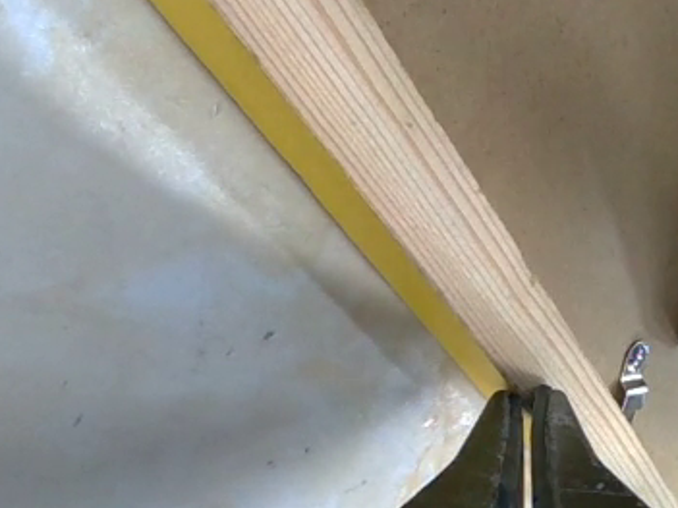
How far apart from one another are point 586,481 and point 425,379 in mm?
63

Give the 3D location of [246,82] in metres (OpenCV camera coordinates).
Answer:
(-0.011, -0.023, 0.117)

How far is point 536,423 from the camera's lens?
0.12 metres

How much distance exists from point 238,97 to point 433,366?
6.2cm

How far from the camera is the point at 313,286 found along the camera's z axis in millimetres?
135

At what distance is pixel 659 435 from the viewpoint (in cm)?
18.5

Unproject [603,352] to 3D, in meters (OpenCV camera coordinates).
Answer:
(0.054, 0.020, 0.165)

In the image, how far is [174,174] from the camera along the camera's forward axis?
119 millimetres

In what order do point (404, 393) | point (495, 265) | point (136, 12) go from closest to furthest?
point (136, 12), point (495, 265), point (404, 393)

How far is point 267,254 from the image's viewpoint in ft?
0.42

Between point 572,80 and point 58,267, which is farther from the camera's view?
point 572,80

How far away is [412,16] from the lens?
119mm

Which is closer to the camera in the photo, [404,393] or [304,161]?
[304,161]

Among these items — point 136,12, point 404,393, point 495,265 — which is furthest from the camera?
point 404,393

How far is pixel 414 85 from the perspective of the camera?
0.399 ft

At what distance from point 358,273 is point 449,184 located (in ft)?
0.08

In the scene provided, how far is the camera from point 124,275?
0.393 feet

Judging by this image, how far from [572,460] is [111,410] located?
0.07 m

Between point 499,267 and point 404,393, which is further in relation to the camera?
point 404,393

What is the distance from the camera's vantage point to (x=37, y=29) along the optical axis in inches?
4.16

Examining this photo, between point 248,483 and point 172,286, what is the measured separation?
0.04 meters

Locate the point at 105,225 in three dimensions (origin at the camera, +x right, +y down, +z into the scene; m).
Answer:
(-0.029, -0.003, 0.116)

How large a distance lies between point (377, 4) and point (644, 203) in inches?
2.82
